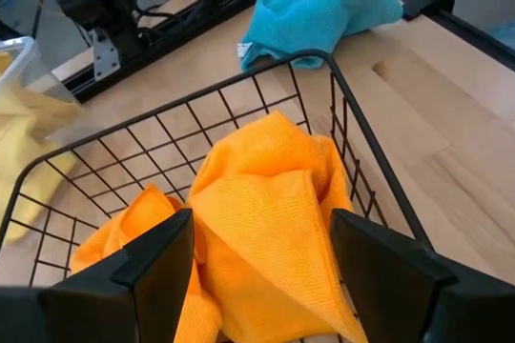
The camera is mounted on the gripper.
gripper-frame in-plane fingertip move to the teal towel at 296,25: right: 57 mm, up: 96 mm
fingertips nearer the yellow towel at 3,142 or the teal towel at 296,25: the teal towel
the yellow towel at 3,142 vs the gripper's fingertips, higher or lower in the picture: higher
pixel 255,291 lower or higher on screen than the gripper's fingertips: lower
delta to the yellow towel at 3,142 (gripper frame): left: 295 mm, down: 35 mm, forward: 266 mm
